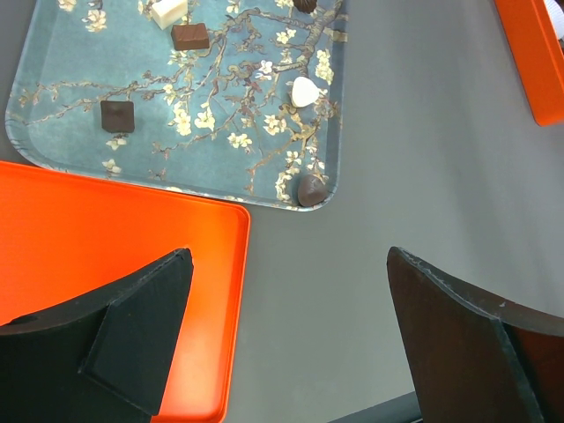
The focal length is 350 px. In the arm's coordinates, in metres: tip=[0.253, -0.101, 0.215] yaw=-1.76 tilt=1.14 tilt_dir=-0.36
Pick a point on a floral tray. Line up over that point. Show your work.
Floral tray: at (52, 123)
Spot straight below the gripper: (221, 279)
Offset right in the image ≈ -0.158 m
Offset up in the image ≈ 0.132 m
Image right, in the arm's axes = (cos(yaw), sin(yaw)) = (cos(-1.76), sin(-1.76)) = (-0.188, -0.982)
Image up, in the arm's axes = (-sin(yaw), cos(yaw)) = (0.982, -0.188)
Move = offset right × image right + offset up × image up = -0.158 × (-0.188, -0.982) + 0.132 × (0.982, -0.188) = (0.159, 0.130) m
Target = tip + move = (0.253, -0.101) + (0.159, 0.130) = (0.412, 0.029) m
Length of the move = √(0.159² + 0.130²) = 0.205 m
Already lined up (within 0.02 m)? 0.205 ≥ 0.02, so no
